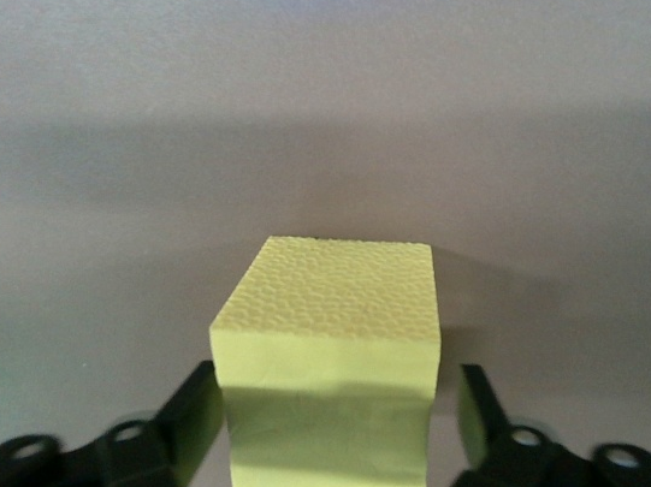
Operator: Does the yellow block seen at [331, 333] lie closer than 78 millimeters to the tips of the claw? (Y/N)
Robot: Y
